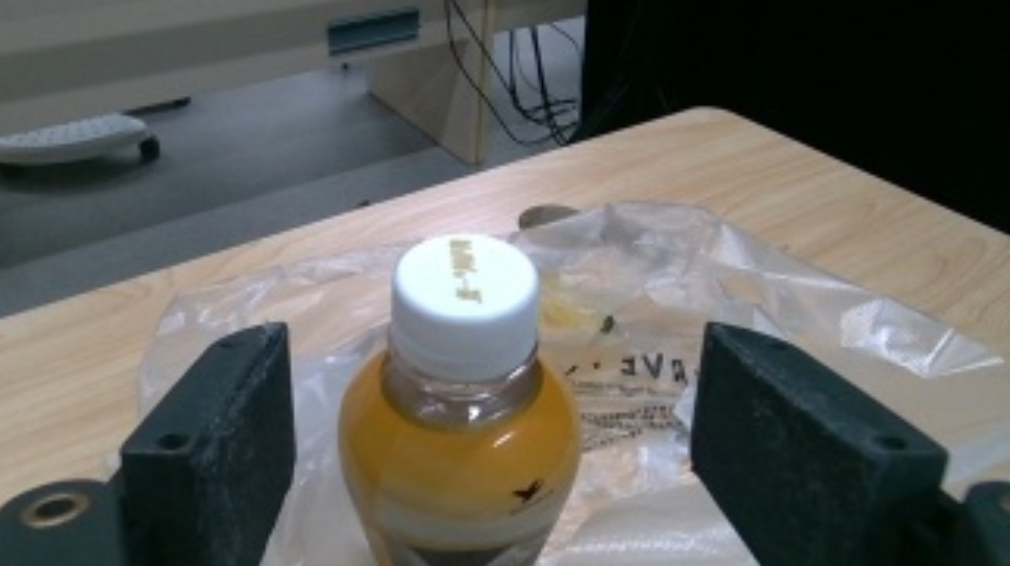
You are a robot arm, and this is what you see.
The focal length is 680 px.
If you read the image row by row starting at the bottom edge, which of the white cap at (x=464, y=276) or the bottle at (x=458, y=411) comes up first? The bottle
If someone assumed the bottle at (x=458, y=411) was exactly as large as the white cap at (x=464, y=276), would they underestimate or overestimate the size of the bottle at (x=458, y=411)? Underestimate
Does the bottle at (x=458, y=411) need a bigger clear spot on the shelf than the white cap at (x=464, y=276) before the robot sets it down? Yes
